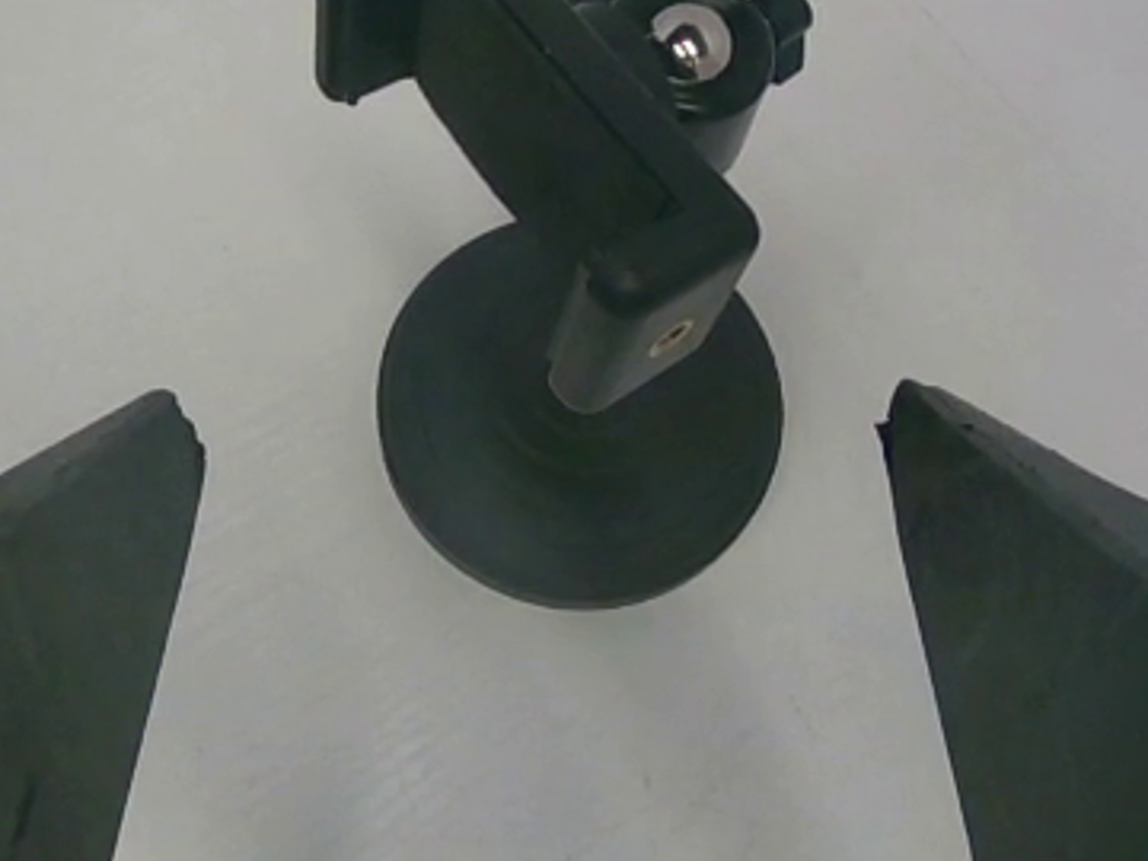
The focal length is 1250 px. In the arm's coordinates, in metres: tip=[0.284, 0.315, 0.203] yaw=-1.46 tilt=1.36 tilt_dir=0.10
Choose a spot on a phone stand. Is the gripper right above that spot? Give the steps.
Phone stand: pixel (639, 441)
Spot straight below the gripper: (491, 683)
Error right in the picture ≈ 0.038 m
Error up in the picture ≈ 0.061 m
Picture right, in the arm's axes = (cos(yaw), sin(yaw)) = (cos(-1.46), sin(-1.46)) = (0.111, -0.994)
Picture up, in the arm's axes = (-sin(yaw), cos(yaw)) = (0.994, 0.111)
Move = error right × picture right + error up × picture up = 0.038 × (0.111, -0.994) + 0.061 × (0.994, 0.111) = (0.065, -0.031) m
Target = tip + move = (0.284, 0.315) + (0.065, -0.031) = (0.349, 0.284) m
Distance to move = √(0.065² + (-0.031)²) = 0.072 m
Lined up (within 0.02 m)? 0.072 ≥ 0.02, so no
